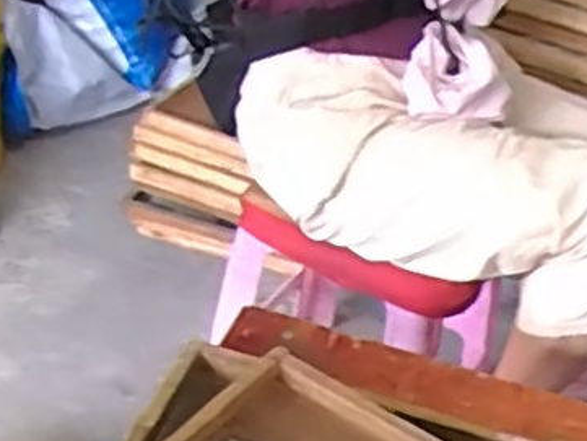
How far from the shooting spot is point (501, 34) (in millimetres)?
1231

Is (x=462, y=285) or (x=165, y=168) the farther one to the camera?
(x=165, y=168)

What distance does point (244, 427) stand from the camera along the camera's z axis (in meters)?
0.68

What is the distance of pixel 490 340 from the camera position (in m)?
1.36

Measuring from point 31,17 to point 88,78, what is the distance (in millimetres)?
152

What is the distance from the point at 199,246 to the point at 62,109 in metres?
0.48

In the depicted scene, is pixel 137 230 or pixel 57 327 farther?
pixel 137 230

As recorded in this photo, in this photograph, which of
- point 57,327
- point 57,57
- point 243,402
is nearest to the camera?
point 243,402

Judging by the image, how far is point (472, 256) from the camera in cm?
93.8

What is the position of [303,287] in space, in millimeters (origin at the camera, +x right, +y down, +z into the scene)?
(16, 105, 1465)

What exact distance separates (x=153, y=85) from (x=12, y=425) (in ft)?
2.82

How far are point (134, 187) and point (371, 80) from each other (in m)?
0.79

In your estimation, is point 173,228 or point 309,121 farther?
point 173,228

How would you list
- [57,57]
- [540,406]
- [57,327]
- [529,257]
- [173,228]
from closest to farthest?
[540,406], [529,257], [57,327], [173,228], [57,57]

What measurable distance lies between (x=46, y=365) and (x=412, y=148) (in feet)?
2.46

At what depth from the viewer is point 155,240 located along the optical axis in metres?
1.70

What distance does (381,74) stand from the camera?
971mm

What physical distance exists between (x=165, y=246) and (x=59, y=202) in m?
0.23

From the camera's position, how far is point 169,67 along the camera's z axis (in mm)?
1867

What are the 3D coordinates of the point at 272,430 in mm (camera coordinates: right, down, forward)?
(-15, 153, 677)

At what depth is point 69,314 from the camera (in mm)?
1545

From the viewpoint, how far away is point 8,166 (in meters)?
1.83

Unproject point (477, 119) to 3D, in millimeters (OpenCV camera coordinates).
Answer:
(194, -106, 987)
